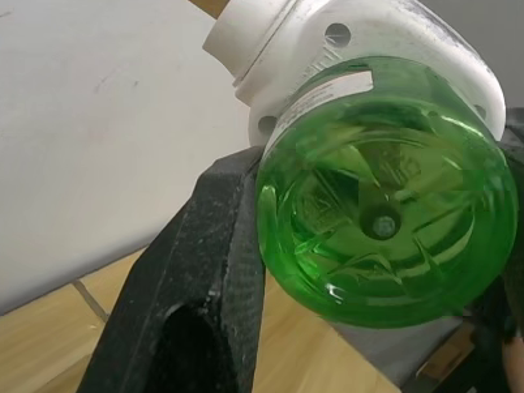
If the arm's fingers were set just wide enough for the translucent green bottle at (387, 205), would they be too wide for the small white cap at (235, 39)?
Yes
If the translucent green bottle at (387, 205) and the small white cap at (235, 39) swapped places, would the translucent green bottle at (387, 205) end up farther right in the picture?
No
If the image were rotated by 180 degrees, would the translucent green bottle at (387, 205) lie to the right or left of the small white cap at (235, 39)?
Left
